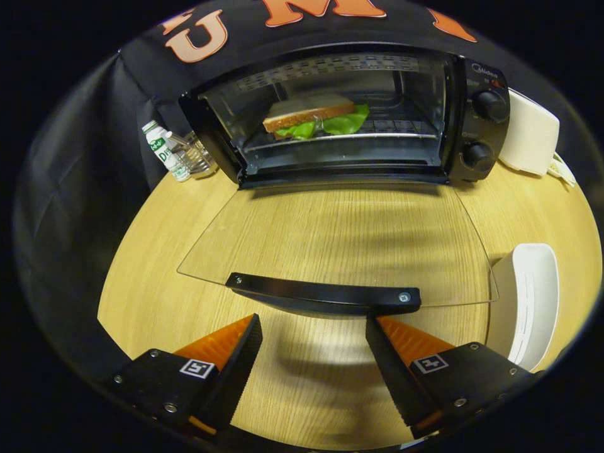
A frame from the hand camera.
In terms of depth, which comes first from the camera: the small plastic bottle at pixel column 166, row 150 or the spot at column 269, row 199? The spot at column 269, row 199.
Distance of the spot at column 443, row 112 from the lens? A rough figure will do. 14 centimetres.
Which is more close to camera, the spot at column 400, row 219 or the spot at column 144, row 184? The spot at column 400, row 219.
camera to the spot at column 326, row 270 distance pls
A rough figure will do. 19 centimetres.
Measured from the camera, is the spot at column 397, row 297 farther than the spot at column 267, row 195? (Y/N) N.
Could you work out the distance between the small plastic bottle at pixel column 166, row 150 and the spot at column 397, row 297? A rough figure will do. 44 centimetres.
